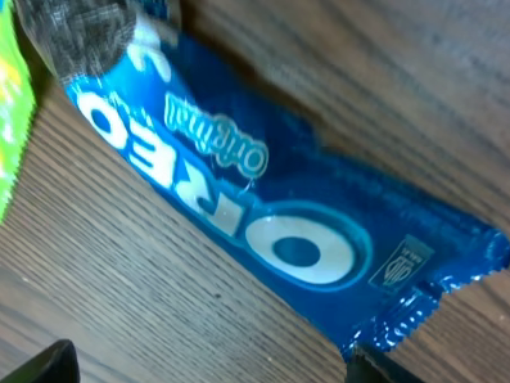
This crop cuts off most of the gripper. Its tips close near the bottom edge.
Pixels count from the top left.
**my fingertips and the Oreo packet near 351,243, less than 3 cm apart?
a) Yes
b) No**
b

